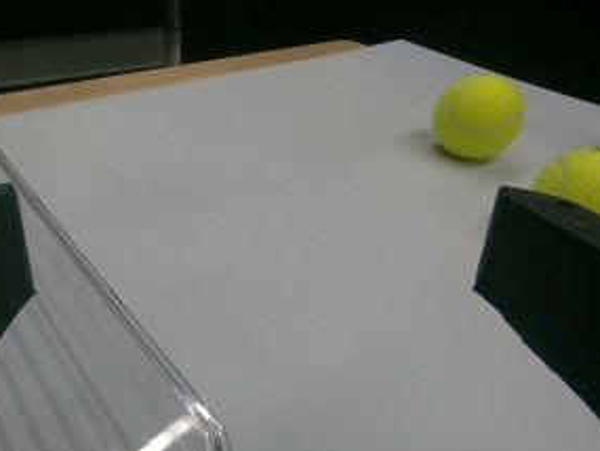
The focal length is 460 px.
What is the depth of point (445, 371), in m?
0.208
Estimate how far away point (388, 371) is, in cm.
20.6
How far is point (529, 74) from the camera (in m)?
0.757
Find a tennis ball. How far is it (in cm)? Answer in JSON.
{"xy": [481, 108], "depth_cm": 34.2}
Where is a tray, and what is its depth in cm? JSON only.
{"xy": [81, 409], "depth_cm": 18.0}
